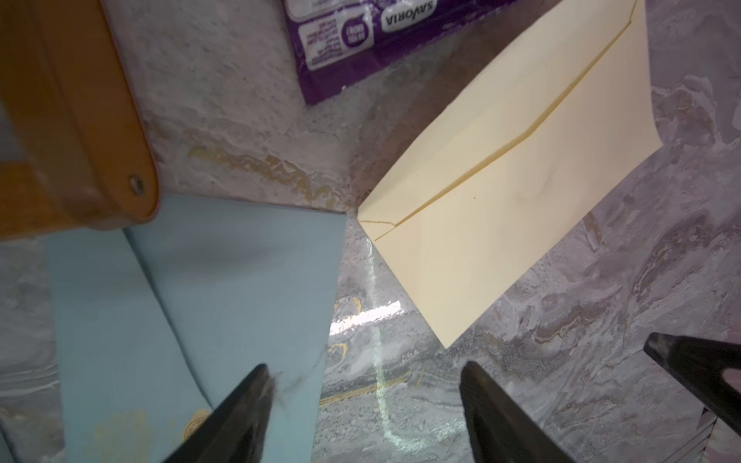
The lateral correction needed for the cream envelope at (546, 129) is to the right.
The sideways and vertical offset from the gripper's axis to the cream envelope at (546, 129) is 11 centimeters to the right and 7 centimeters up.
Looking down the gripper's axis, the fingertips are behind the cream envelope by 11 centimeters.
